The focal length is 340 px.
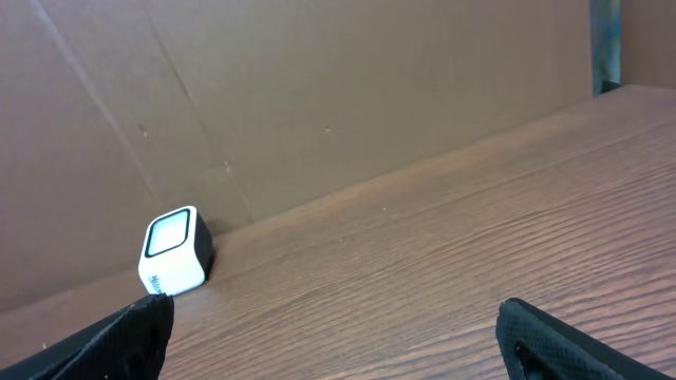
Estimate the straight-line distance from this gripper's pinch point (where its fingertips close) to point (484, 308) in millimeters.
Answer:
265

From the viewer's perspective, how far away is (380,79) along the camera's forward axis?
0.589m

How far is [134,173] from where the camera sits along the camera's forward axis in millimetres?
615

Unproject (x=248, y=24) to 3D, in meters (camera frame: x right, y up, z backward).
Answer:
(-0.136, 0.260, -0.540)

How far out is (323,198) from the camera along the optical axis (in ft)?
2.131

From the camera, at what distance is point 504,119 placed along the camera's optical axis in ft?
2.083

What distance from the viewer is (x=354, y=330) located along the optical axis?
33.9cm

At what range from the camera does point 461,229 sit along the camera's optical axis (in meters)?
0.422

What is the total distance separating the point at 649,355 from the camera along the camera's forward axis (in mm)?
232

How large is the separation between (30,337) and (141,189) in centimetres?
29.5

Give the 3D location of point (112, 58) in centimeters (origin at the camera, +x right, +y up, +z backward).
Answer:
(-35.4, 20.7, -54.1)

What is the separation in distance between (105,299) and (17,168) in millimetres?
276

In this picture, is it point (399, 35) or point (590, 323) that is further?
point (399, 35)

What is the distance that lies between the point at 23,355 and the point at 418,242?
621 mm

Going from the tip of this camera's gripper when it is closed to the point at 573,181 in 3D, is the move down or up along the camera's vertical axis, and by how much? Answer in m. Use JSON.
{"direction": "up", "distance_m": 0.045}

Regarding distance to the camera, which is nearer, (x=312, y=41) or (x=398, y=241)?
(x=398, y=241)

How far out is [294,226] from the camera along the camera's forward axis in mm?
591

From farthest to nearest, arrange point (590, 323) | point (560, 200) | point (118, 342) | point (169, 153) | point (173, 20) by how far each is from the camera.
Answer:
point (169, 153) → point (173, 20) → point (560, 200) → point (590, 323) → point (118, 342)

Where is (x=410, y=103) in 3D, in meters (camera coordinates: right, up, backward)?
(0.134, 0.151, -0.609)

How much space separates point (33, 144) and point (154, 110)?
219mm

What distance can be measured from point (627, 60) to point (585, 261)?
503mm

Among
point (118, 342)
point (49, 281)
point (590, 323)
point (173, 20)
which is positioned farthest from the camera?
point (49, 281)

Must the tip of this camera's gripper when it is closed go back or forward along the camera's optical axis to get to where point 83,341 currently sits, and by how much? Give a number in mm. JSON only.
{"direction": "back", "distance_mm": 29}

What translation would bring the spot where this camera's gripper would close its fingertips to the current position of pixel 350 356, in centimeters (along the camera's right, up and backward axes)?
(1.4, -12.0, -21.9)

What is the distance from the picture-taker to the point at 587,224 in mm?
355

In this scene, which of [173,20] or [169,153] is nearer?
[173,20]
